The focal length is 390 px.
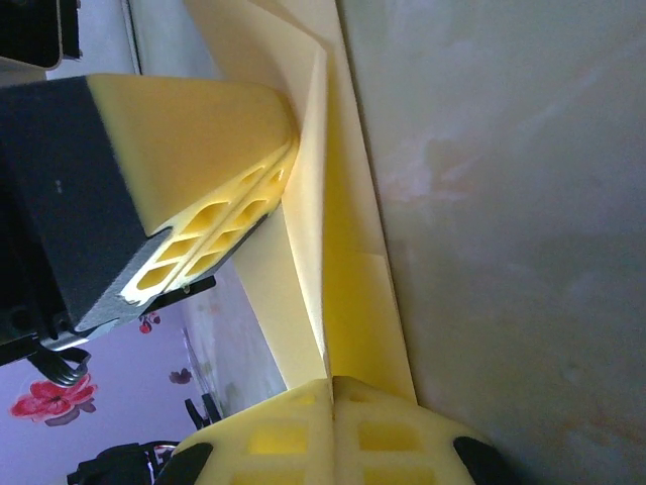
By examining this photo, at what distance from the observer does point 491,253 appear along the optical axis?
0.054m

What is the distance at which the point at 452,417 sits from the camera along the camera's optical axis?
6.9 centimetres

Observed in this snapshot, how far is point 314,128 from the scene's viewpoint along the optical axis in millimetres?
85

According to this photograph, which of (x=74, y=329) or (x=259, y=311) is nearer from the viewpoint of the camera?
(x=74, y=329)

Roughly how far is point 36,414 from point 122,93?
0.731 m

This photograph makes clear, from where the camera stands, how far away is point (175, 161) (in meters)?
0.080

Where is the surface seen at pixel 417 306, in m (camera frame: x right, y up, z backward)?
(0.017, -0.012, -0.072)

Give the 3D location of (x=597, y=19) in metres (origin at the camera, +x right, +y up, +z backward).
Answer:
(0.026, 0.021, -0.037)

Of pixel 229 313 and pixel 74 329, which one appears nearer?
pixel 74 329

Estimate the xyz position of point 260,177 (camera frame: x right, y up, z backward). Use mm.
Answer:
(-15, 16, -93)

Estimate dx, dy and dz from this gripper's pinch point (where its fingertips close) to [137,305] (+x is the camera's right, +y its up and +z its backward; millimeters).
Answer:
(-53, 19, -14)

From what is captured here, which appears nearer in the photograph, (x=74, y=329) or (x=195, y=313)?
(x=74, y=329)

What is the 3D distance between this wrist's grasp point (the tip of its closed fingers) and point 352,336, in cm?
1.5

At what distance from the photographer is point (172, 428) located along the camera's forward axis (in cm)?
73.0

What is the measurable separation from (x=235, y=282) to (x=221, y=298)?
58 mm

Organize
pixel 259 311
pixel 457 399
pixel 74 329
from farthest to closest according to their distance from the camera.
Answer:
pixel 259 311 > pixel 74 329 > pixel 457 399

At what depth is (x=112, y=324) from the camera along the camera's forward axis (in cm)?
10.5

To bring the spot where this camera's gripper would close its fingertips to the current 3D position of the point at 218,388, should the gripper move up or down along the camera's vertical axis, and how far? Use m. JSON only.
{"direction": "down", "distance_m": 0.113}

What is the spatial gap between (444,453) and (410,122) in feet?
0.169

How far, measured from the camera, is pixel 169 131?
8.0 cm

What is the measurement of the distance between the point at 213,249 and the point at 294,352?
0.047m

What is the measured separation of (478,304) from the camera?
2.31 inches

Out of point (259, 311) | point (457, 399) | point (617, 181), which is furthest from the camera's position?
point (259, 311)

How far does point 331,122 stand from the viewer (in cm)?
8.3

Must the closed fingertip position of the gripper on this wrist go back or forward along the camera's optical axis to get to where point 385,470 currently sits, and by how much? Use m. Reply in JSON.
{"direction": "back", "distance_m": 0.035}

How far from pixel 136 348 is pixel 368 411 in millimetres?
709

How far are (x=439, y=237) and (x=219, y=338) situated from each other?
0.282 metres
